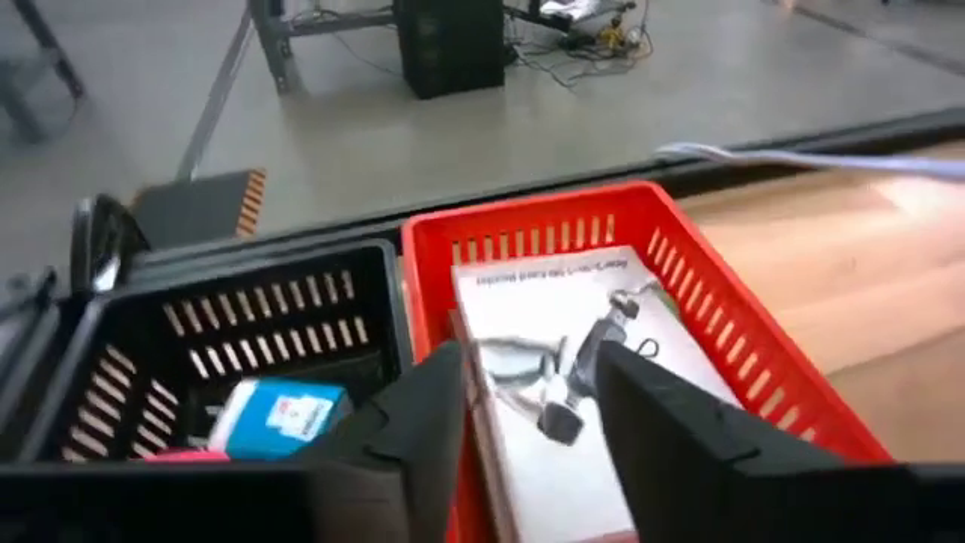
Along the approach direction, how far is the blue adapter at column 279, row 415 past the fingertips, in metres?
~0.05 metres
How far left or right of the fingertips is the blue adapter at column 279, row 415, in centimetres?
left: 8 centimetres
